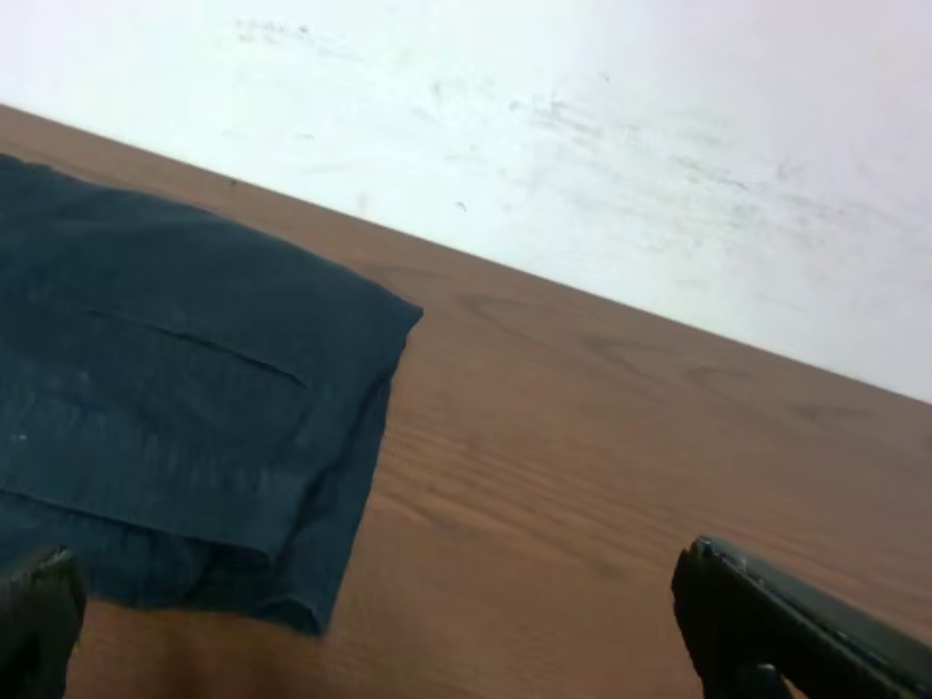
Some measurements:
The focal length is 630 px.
What's the horizontal offset of the black garment seen at (76, 369) from the tool tip in this view?
Left 13.1 centimeters
What is the remaining forward travel for the fingers to reach the black garment seen at (76, 369)?
16.9 centimeters
